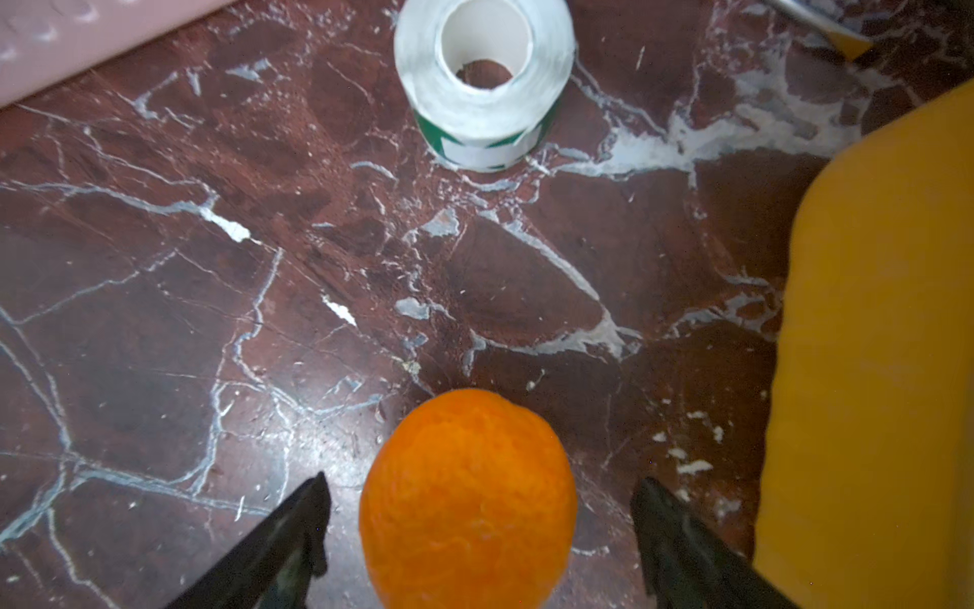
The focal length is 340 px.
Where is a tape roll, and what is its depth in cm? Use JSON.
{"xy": [482, 128], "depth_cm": 10.3}
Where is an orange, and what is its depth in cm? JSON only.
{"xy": [468, 506], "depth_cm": 8.8}
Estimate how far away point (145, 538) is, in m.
0.130
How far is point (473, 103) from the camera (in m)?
0.102
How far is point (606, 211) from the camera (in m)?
0.129
